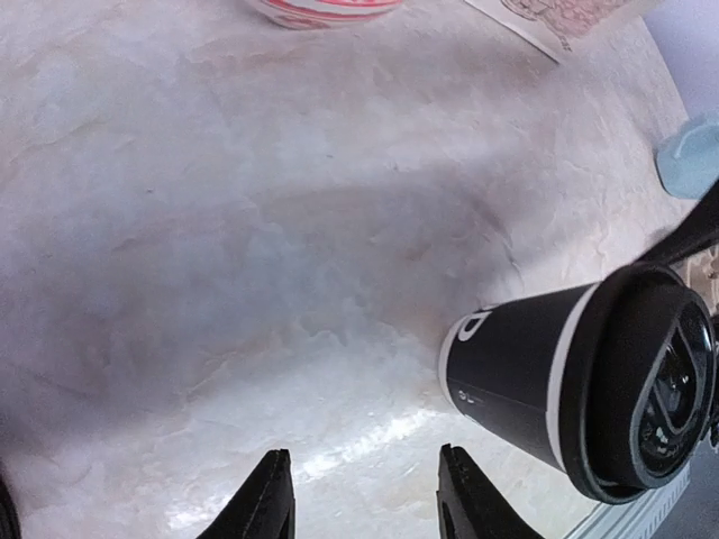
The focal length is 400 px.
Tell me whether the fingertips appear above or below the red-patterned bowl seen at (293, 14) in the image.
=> below
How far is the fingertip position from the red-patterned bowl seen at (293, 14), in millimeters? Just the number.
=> 179
